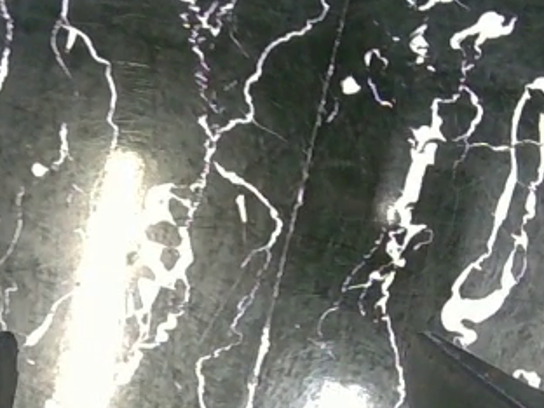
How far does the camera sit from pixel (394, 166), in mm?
Approx. 278 mm
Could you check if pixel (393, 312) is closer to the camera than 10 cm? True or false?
False
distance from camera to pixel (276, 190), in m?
Approx. 0.283 m
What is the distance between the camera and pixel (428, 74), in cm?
Approx. 27.5 cm
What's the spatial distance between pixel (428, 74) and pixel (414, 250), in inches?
Approx. 2.7 in
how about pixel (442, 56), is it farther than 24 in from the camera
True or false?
False
